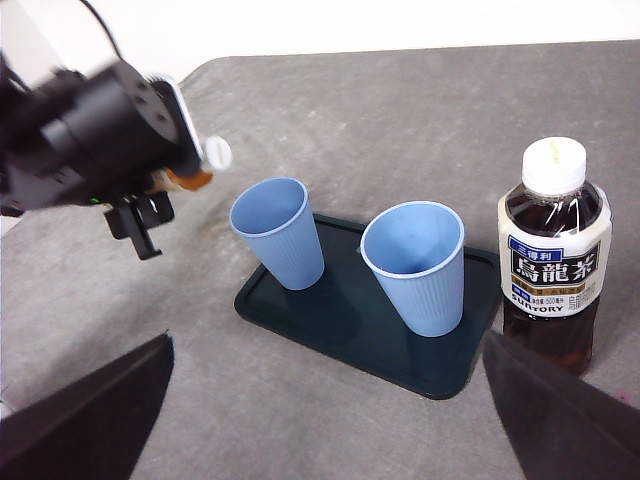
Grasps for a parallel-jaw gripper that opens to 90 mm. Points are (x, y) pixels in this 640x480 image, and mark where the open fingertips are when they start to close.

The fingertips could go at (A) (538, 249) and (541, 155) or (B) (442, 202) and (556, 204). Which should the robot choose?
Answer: A

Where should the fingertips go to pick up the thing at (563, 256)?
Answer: [[496, 206], [621, 201]]

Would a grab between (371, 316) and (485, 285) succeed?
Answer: No

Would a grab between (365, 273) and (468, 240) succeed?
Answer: Yes

